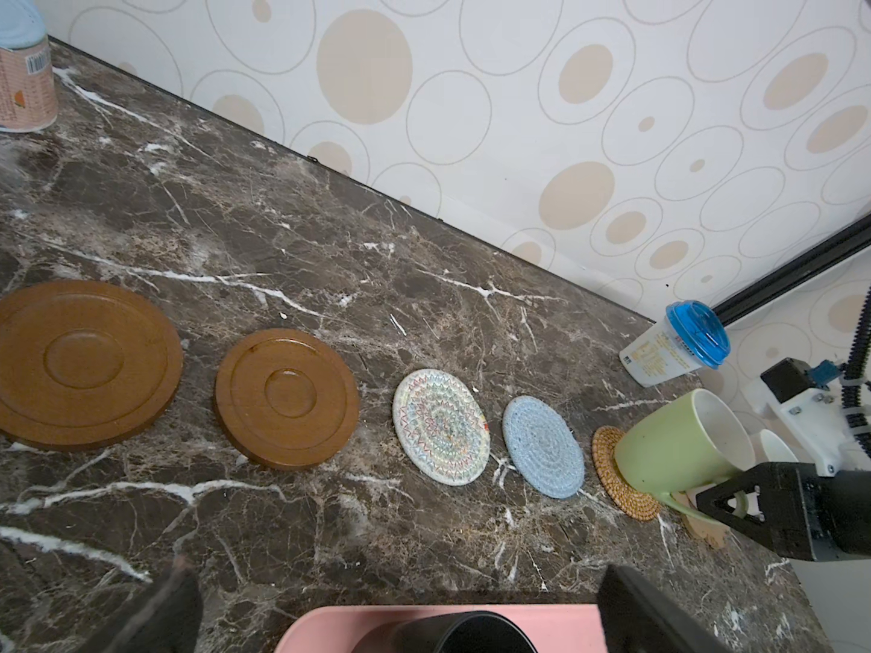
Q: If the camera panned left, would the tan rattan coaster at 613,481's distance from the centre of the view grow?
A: Yes.
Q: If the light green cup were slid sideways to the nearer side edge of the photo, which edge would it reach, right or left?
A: Right.
